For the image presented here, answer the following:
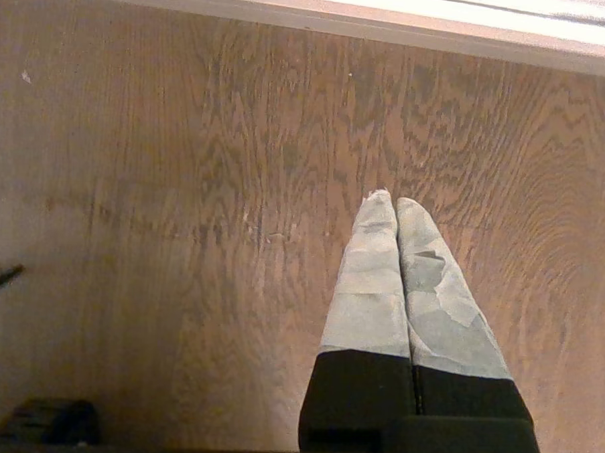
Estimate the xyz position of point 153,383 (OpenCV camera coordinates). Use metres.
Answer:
(-0.194, 0.206, 0.588)

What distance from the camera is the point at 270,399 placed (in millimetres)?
577

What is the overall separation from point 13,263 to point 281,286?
0.345m

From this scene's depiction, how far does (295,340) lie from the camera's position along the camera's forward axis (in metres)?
0.570

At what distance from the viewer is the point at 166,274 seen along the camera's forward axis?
1.901 ft

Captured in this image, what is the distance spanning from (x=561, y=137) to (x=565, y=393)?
34.6 centimetres

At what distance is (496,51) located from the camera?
514 mm

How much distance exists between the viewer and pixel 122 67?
57.1cm

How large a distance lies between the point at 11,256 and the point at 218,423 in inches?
13.50

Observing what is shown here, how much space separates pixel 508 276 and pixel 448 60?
0.951 feet

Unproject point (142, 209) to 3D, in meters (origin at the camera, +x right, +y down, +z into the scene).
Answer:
(-0.203, -0.021, 0.578)

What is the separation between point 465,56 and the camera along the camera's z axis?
52.9 centimetres

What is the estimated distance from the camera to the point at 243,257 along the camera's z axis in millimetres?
570

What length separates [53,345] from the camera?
597 mm

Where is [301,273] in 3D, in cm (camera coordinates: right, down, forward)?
(0.0, 6.1, 56.4)

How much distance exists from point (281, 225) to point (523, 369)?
378mm

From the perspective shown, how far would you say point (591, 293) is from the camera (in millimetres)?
537

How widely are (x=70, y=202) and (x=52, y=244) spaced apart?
5.9 cm
